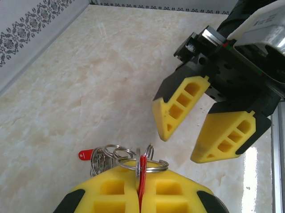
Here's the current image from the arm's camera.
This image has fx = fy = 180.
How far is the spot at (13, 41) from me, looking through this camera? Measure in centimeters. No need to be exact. 56 centimeters.
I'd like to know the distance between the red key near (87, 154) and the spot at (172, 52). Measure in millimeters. 377 millimeters.
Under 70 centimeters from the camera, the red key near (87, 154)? Yes.
